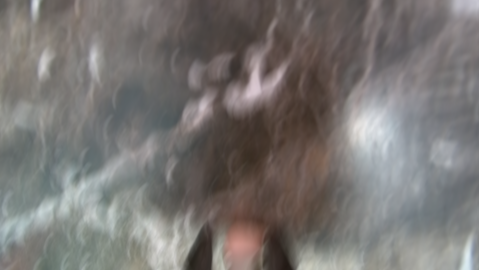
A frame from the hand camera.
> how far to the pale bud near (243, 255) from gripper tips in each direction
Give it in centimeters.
0.4 cm to the right, then 0.7 cm down, then 0.1 cm back
